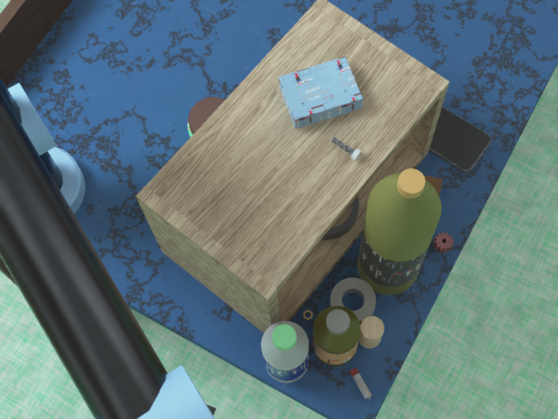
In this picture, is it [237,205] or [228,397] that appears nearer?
[237,205]

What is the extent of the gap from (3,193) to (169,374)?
209mm

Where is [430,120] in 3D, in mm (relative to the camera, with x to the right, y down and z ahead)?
(207, -121, 1216)

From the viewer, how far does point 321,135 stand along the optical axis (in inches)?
43.91

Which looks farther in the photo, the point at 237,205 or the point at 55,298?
the point at 237,205

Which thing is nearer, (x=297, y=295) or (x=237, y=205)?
(x=237, y=205)

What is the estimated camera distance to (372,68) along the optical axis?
114.8 centimetres

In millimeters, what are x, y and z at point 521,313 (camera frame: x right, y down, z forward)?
(552, 237, 2017)

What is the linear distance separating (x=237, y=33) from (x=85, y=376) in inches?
31.95

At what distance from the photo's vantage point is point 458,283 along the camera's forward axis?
2047 mm

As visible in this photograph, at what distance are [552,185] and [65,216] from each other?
1601 millimetres

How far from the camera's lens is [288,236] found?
106.8 centimetres

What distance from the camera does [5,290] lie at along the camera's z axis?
6.801 feet

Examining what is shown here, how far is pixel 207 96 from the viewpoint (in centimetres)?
138.7

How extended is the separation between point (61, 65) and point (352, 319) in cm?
64.0

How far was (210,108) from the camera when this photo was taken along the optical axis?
49.57 inches

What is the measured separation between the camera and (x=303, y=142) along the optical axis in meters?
1.112

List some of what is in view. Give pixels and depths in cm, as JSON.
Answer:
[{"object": "bolt", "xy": [347, 148], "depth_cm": 109.6}, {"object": "bottle", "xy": [398, 230], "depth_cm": 103.7}]
